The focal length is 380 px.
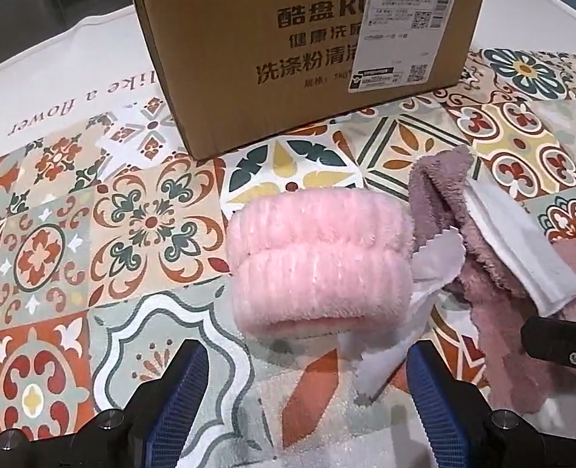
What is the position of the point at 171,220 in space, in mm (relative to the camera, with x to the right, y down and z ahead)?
(-72, -8, 223)

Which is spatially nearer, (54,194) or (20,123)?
(54,194)

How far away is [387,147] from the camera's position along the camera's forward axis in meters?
0.24

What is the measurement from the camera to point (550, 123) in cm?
25.7

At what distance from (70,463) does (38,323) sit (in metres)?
0.17

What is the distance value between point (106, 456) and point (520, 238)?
18.5 centimetres

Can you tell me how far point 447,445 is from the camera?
0.07 m

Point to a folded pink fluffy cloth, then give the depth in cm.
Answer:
(321,266), 13.4 cm

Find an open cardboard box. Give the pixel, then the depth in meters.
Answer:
(305, 14), 0.182 meters

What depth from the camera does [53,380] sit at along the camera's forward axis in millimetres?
171

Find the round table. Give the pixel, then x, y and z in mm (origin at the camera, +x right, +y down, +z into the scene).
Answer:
(6, 93), at (-371, -188, 364)

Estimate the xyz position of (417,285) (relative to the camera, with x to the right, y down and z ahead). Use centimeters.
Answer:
(5.6, 2.2, 15.4)

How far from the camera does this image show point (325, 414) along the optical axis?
0.16 metres

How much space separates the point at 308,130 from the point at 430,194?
11.1 centimetres

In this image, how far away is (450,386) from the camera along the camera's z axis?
86mm

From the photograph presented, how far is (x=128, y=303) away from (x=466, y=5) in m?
0.29

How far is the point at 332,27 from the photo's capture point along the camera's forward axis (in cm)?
19.5

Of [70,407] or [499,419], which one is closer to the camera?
[499,419]

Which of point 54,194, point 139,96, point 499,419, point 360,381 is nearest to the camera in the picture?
point 499,419

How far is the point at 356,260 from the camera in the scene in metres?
0.14
